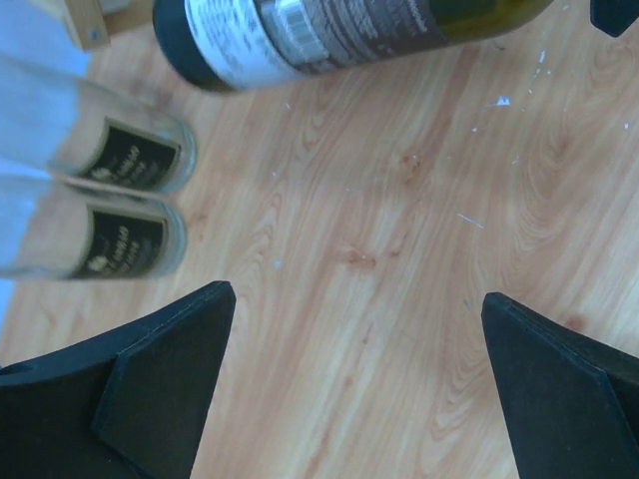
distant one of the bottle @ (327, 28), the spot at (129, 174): the spot at (129, 174)
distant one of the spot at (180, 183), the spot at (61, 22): the spot at (180, 183)
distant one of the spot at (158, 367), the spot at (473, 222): the spot at (473, 222)
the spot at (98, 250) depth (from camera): 14 inches
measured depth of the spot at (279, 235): 16 inches
